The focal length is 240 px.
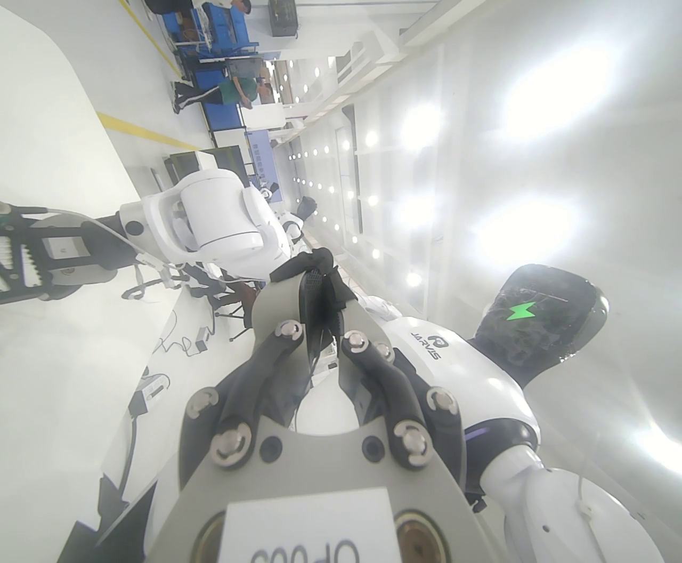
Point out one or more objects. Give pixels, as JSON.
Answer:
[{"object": "thin black strip", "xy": [323, 262]}]

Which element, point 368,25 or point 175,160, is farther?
point 368,25

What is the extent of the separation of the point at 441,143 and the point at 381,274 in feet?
11.235

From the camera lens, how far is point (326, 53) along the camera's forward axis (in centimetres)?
499.6

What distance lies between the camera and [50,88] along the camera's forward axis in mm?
436

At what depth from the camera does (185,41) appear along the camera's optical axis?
14.471ft

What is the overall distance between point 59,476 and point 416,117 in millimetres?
5920

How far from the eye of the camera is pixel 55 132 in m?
0.424

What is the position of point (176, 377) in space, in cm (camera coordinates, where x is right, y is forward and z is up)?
(-118.1, 184.6, -75.6)

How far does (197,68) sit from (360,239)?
206.68 inches

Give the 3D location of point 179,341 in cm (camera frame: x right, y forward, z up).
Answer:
(-128.2, 205.4, -53.3)

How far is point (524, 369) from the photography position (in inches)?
18.66

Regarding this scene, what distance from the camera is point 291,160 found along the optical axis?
7.152 m

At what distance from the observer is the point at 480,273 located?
169.85 inches

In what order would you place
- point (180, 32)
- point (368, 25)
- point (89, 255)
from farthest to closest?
point (368, 25) → point (180, 32) → point (89, 255)

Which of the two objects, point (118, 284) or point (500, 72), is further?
point (500, 72)

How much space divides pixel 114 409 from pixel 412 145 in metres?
5.765

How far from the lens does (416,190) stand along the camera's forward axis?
5.024 meters
